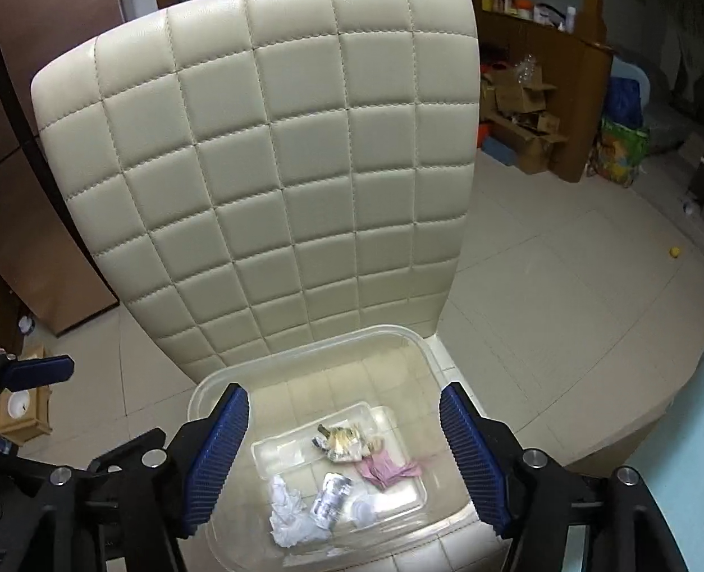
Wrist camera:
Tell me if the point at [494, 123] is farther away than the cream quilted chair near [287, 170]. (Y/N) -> Y
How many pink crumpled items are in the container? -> One.
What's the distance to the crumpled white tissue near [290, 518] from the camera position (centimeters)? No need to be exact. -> 37 cm
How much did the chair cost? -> Can't tell from the photo.
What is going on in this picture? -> A gripper with two dark blue ridged fingers is poised over a clear plastic container holding a few crumpled bits of rubbish, set on a cream padded chair in a tiled room.
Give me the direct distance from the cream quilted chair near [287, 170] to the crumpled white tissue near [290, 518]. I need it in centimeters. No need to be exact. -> 41 cm
